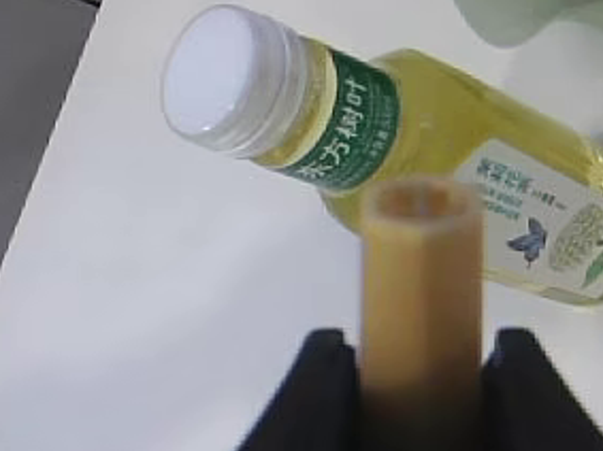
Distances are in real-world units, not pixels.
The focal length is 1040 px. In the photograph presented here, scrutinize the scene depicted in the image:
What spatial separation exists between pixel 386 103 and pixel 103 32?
483mm

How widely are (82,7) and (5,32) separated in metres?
0.091

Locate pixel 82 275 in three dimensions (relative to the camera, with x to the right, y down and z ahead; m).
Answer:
(-0.138, 0.031, 0.695)

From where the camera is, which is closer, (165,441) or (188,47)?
(188,47)

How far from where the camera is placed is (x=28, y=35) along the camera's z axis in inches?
48.29

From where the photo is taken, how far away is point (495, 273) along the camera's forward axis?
14.27 inches

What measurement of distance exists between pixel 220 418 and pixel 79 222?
8.14 inches

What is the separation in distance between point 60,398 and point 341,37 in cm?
29.0

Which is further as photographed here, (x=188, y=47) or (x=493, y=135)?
(x=493, y=135)

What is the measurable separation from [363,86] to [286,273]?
0.860 feet

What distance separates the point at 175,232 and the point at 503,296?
246mm

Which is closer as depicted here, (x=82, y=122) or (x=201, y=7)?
(x=201, y=7)

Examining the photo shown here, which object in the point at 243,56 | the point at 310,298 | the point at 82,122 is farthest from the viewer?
the point at 82,122

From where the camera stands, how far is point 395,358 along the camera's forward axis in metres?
0.101

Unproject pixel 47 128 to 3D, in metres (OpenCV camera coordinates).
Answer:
(-0.300, -0.117, 1.289)

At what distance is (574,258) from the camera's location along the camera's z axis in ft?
1.220

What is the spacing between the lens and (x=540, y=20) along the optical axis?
406 millimetres

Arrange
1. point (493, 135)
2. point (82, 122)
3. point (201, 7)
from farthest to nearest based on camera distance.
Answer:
point (82, 122) > point (201, 7) > point (493, 135)

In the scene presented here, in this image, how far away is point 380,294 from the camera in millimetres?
100

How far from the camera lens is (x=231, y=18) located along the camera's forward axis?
11.10 inches

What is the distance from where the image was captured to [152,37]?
702 mm

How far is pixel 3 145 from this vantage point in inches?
49.94

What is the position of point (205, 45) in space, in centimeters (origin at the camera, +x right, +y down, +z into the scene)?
(-2.6, -4.9, 28.5)
